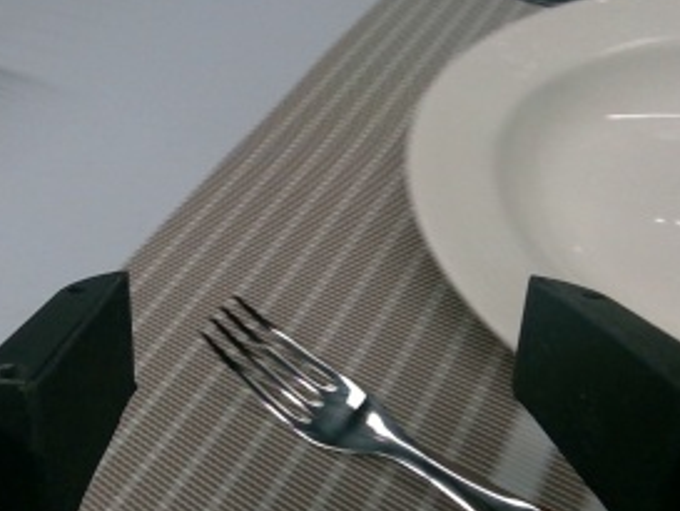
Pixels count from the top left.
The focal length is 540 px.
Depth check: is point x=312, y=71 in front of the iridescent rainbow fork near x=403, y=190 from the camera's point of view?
No iridescent rainbow fork in view.
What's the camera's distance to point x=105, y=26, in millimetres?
337 mm.
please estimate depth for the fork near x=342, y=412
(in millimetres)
167 mm.
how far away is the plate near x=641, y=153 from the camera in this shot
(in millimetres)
227 mm.
